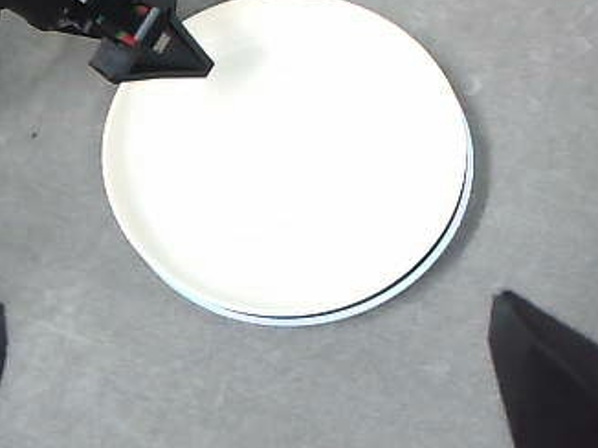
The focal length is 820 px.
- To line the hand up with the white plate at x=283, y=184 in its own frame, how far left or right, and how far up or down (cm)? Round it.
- right by 2 centimetres / down by 13 centimetres
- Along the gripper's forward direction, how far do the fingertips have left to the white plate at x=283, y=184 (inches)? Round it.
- 13 inches
